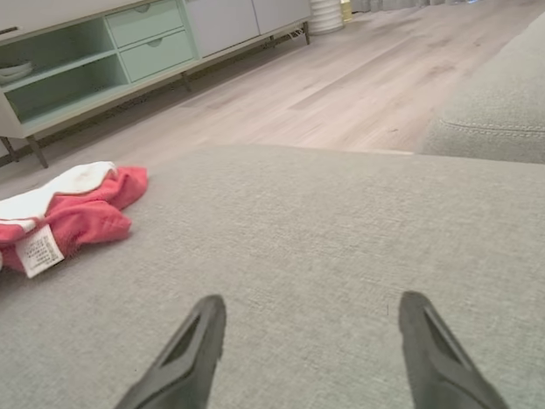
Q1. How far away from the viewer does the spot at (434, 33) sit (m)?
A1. 2.517 m

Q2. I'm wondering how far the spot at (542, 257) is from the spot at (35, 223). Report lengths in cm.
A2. 29.9 cm

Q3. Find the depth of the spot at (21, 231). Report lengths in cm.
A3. 28.7 cm

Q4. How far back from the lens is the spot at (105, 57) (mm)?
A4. 2115 mm

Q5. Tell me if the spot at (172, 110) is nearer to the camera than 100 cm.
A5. no

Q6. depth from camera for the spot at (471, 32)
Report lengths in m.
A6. 2.350 m

